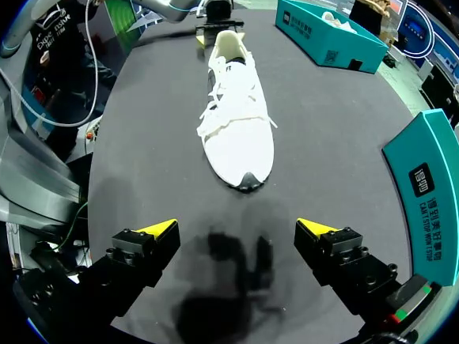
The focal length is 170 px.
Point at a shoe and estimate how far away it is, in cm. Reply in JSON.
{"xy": [234, 130], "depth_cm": 21.1}
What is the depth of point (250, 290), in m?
0.180
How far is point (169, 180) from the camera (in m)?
0.251
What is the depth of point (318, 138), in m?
0.283
